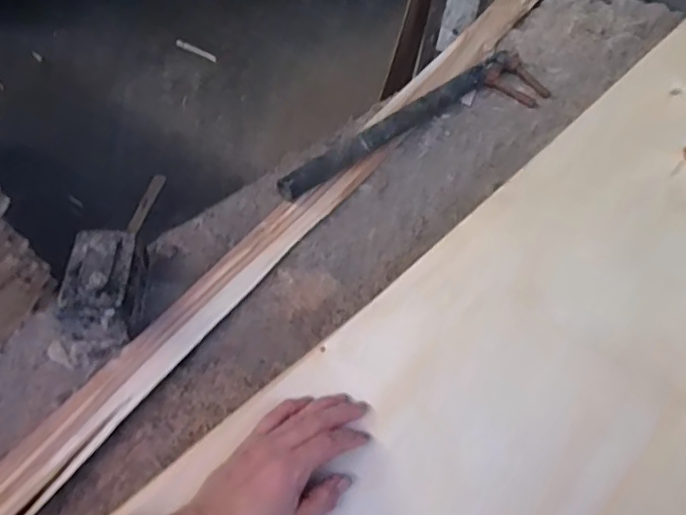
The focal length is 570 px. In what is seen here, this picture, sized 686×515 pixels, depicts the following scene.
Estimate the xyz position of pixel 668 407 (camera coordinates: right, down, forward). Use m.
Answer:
(0.275, 0.124, 0.524)

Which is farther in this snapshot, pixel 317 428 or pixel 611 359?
pixel 611 359

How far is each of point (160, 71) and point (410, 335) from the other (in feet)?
5.724

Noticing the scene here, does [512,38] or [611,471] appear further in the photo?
[512,38]

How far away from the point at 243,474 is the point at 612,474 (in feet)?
0.965

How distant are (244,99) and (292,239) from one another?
1.371m

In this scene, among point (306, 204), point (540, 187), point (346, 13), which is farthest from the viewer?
point (346, 13)

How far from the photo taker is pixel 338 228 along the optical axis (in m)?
0.723

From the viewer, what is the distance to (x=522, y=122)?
0.849 meters

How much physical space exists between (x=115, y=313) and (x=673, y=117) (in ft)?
2.309

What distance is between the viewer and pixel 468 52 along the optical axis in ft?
2.969

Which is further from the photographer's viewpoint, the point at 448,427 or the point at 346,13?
the point at 346,13

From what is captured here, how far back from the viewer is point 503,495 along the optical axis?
0.487 m

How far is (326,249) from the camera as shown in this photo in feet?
2.322

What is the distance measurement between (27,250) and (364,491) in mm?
1002

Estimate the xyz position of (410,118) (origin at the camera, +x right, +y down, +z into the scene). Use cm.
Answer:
(9.5, -19.8, 80.1)

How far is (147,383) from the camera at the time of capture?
59.8 cm

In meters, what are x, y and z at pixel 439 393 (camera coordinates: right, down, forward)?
(0.083, 0.116, 0.527)

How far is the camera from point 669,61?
0.789 metres

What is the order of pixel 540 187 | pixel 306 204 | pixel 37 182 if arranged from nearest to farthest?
1. pixel 540 187
2. pixel 306 204
3. pixel 37 182

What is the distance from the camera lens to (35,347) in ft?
1.992

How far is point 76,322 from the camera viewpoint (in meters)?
0.585

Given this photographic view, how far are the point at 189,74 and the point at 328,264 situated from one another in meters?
1.522
